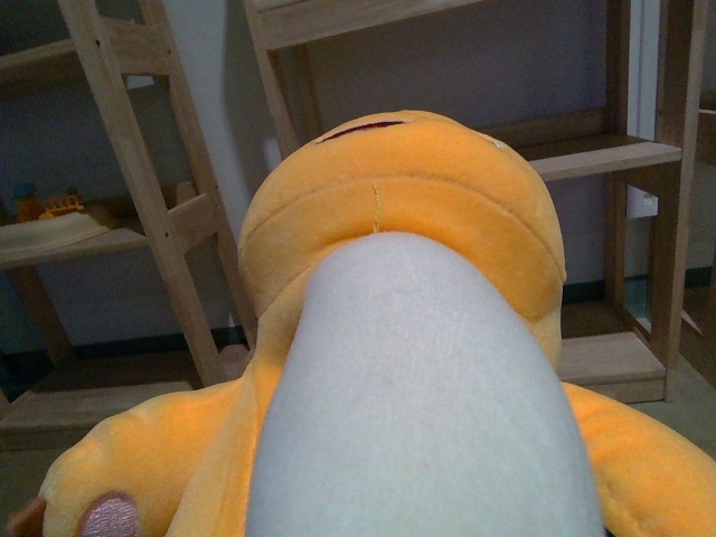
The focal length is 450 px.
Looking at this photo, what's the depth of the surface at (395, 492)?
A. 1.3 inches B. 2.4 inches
B
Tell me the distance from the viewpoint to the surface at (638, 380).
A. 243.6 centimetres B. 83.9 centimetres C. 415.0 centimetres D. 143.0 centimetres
B
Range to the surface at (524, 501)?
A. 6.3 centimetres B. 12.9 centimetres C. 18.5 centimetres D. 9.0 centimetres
A
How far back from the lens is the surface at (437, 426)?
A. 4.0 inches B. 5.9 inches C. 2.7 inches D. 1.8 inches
C
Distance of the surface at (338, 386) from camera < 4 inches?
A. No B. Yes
B
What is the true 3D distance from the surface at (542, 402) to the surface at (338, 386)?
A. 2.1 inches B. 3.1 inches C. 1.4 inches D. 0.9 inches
C
